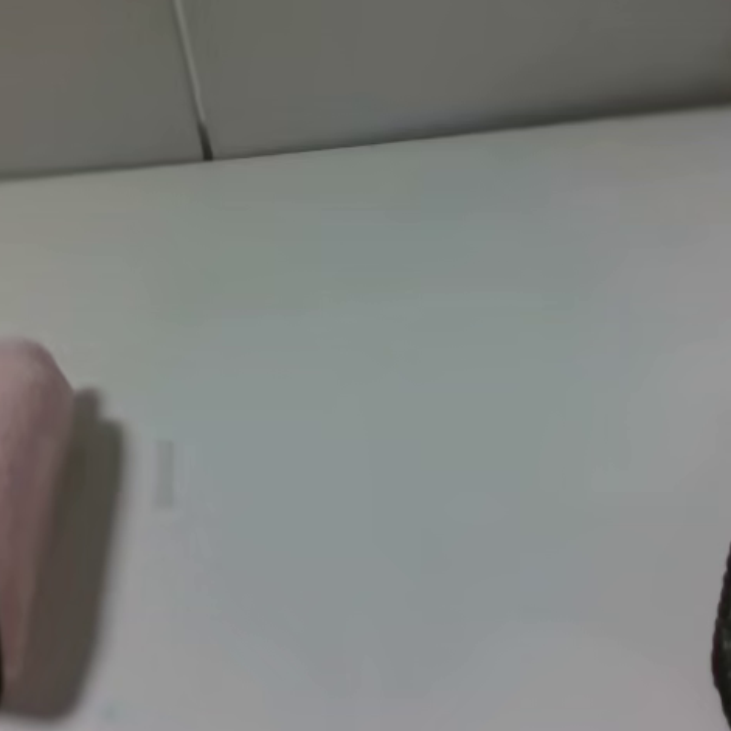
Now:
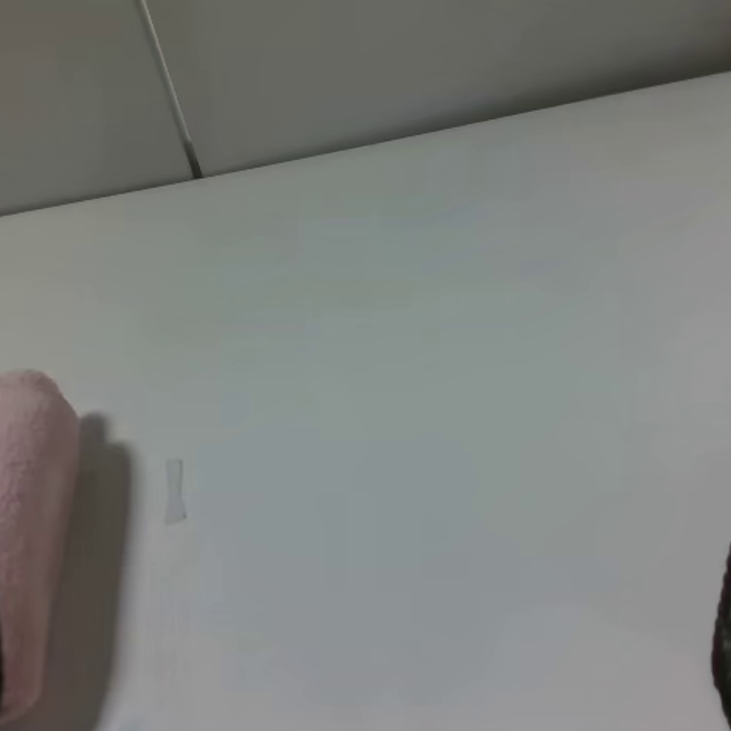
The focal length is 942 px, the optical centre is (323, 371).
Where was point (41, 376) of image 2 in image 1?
[38, 347]
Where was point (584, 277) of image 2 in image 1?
[586, 296]
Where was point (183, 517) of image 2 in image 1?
[171, 502]
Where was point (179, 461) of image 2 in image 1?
[170, 445]
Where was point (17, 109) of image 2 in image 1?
[33, 75]
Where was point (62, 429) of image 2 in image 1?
[56, 402]
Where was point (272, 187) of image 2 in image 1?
[282, 176]
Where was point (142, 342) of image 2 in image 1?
[141, 321]
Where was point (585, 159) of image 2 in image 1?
[597, 177]
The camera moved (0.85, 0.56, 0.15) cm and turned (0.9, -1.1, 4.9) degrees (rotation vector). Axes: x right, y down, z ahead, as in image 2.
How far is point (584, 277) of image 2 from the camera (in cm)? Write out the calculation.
Match in image 1: (586, 296)
Lens distortion: small
Without the rotation = (586, 296) rotated by (-0.9, 1.1, -4.9) degrees = (598, 287)
Parallax in x = 598 - 584 = 14 px
Pixels from centre = 598 - 323 = 275 px
Depth = (focal length * move right - pixels from centre * move ahead) / parallax = (942 * 0.85 - 275 * 0.15) / 14 = (800.7 - 41.25) / 14 = 759.45 / 14 = 54.2 cm
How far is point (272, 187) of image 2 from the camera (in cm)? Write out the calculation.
Match in image 1: (282, 176)
Lens distortion: small
Without the rotation = (282, 176) rotated by (-0.9, 1.1, -4.9) degrees = (284, 195)
Parallax in x = 284 - 272 = 12 px
Pixels from centre = 284 - 323 = -39 px
Depth = (focal length * move right - pixels from centre * move ahead) / parallax = (942 * 0.85 - (-39) * 0.15) / 12 = (800.7 - (-5.85)) / 12 = 806.55 / 12 = 67.2 cm
